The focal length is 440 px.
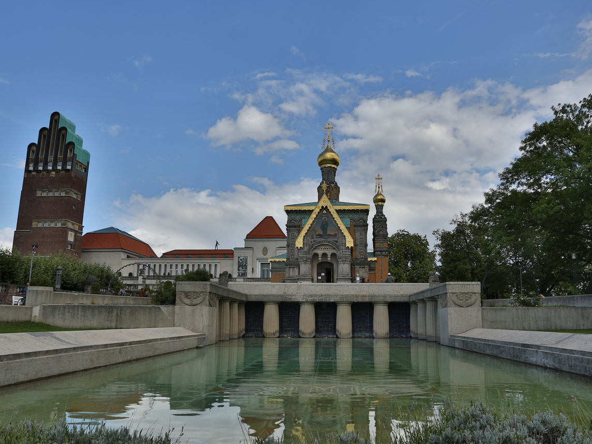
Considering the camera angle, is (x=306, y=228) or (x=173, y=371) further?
(x=306, y=228)

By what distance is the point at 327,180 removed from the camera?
215 ft

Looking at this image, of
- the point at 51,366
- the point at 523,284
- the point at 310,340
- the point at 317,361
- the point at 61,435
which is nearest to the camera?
the point at 61,435

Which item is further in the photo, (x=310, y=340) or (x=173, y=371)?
(x=310, y=340)

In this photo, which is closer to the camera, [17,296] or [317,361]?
[317,361]

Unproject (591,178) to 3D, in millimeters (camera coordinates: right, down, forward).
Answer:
(18507, -2725, 26882)

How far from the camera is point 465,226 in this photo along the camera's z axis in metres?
55.0

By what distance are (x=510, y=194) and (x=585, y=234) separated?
6387 mm

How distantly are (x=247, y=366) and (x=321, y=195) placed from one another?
50517 mm

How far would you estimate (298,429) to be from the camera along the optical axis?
6546 mm

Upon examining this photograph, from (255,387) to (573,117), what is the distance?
34855 mm

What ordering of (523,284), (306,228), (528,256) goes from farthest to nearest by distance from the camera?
1. (306,228)
2. (523,284)
3. (528,256)

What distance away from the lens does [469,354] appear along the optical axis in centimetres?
1799

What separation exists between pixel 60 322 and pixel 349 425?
16.1 meters

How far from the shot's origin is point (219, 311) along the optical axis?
26.7m

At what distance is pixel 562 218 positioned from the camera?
29398 mm

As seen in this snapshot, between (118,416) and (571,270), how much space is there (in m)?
41.5

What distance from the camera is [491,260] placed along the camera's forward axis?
38325mm

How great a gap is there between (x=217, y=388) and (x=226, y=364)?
5047 mm

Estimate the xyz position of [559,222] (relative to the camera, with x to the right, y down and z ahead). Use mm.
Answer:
(18385, 57, 29877)

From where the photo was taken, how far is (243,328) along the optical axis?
3284 cm

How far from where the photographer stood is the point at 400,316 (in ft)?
112

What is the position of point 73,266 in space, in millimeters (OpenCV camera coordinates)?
(-33152, 6718, 68690)
